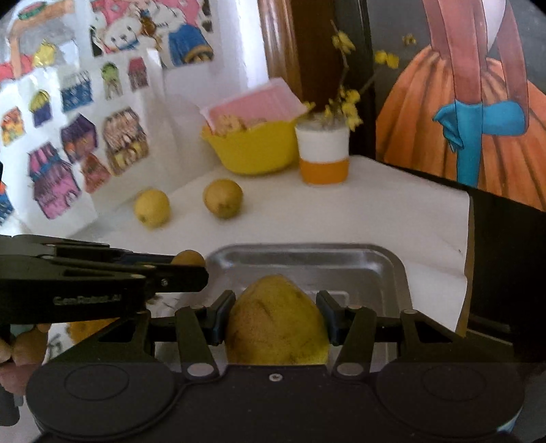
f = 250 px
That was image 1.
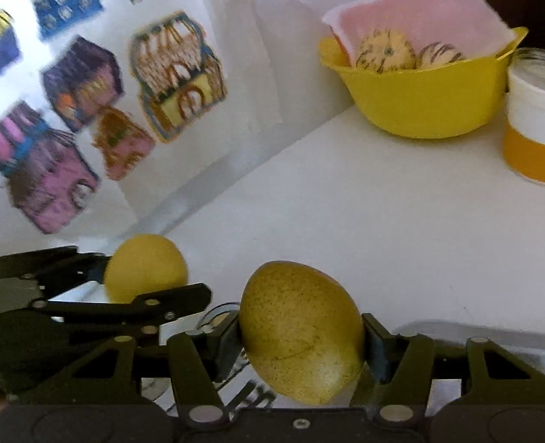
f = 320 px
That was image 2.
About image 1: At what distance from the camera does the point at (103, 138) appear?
31 cm.

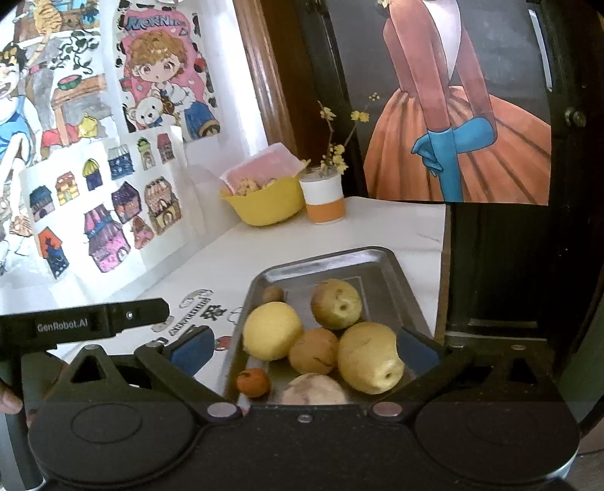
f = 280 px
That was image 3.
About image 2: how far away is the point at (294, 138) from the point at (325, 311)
Around 28 cm.

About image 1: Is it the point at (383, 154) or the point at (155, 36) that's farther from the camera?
The point at (383, 154) lies farther out.

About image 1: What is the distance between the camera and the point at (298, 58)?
42 cm or so.

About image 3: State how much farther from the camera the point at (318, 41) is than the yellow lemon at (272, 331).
40 cm.

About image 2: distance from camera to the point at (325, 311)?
It's 11 cm away.

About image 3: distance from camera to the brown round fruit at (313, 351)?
That's 23 cm.

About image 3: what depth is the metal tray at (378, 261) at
Maybe 39 cm.

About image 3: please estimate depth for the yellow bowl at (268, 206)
The camera is 56 cm from the yellow bowl at (268, 206).

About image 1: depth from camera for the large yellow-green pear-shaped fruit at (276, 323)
It's roughly 10 cm from the lens.

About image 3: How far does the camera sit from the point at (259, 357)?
Around 26 cm.

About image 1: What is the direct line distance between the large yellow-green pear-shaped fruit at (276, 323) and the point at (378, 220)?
roughly 25 cm

